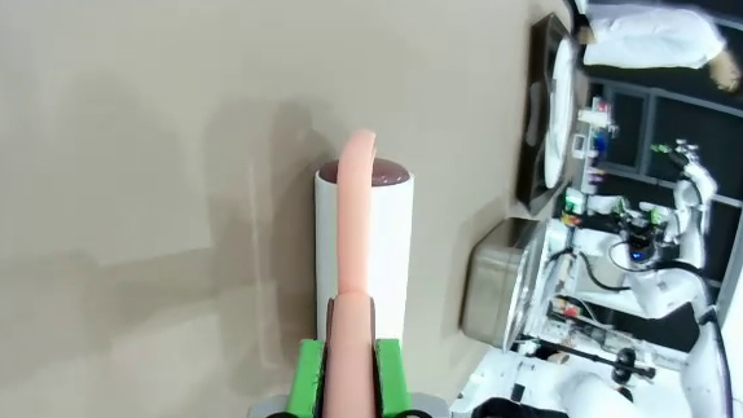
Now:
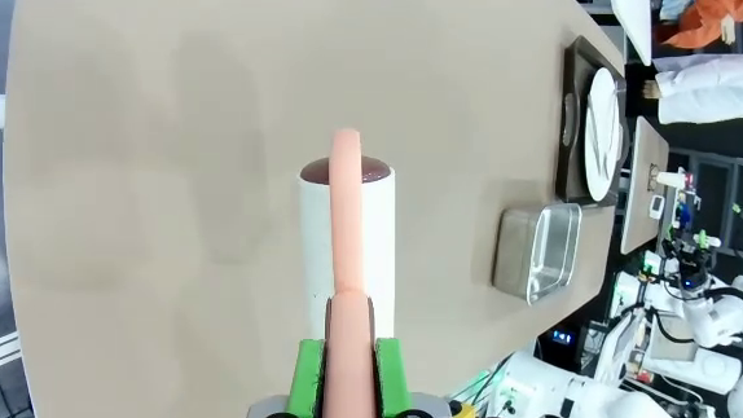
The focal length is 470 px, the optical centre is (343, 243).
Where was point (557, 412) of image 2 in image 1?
[507, 395]
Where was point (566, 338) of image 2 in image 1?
hidden
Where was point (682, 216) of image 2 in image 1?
[597, 145]
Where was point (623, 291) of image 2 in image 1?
[551, 238]
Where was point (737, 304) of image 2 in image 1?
[686, 276]
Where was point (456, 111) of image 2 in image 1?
[434, 159]
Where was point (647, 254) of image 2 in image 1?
[569, 190]
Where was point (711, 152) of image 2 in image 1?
[626, 81]
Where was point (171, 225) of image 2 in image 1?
out of view
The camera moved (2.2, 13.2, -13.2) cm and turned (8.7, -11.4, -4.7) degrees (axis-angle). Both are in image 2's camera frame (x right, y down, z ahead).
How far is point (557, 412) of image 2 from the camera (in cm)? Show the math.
Same point in image 1: (507, 395)
Lens distortion: too large to triangulate
Depth ≈ 95.9 cm
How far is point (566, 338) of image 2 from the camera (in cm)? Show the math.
Same point in image 1: hidden, so can't triangulate
Depth ≈ 191.2 cm
